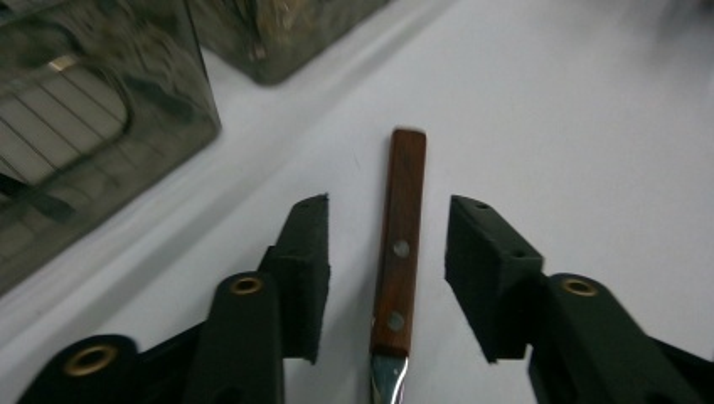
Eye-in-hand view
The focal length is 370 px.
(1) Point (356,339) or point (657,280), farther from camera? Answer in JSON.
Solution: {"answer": "point (657,280)"}
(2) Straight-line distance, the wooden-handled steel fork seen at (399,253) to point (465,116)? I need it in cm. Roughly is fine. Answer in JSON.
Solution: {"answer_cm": 9}
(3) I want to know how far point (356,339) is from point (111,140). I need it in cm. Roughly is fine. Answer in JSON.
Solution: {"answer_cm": 11}
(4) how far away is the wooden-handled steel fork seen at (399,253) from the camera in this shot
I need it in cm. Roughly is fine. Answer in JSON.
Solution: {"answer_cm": 14}
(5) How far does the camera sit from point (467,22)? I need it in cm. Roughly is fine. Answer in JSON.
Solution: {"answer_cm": 23}
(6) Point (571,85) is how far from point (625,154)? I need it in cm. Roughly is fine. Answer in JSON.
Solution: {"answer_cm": 5}
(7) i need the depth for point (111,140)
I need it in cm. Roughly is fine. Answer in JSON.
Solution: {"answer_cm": 12}
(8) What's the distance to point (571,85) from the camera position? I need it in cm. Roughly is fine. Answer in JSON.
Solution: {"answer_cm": 21}
